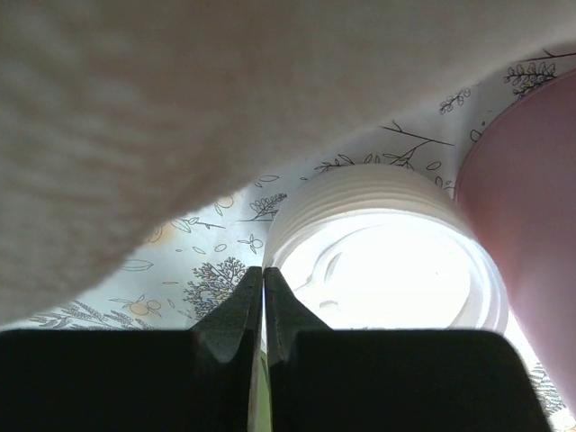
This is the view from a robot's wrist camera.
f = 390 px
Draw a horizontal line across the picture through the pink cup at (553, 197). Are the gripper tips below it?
yes
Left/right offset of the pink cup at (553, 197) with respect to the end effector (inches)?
right 3.7 inches
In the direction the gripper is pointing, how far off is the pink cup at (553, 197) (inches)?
0.2 inches
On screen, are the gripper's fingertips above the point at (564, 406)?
yes
